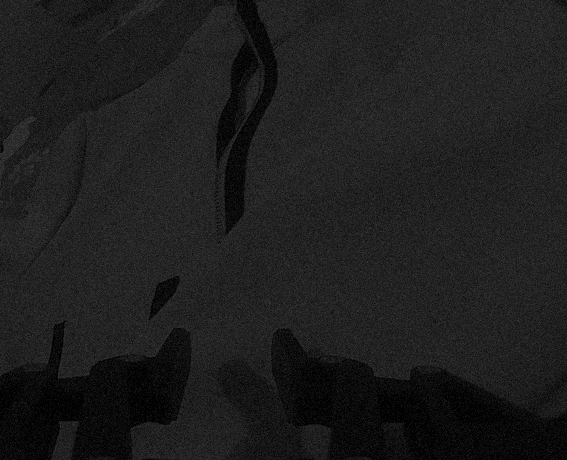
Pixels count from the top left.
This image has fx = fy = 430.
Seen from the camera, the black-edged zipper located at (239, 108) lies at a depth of 31 cm.
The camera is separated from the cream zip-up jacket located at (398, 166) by 19 cm.
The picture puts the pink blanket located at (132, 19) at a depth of 60 cm.
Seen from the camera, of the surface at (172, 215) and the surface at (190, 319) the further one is the surface at (172, 215).
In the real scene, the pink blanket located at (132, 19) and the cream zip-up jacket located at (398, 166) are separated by 58 cm, point to point.
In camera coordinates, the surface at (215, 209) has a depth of 26 cm.
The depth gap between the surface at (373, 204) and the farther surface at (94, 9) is 102 cm.
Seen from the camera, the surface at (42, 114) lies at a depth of 56 cm.
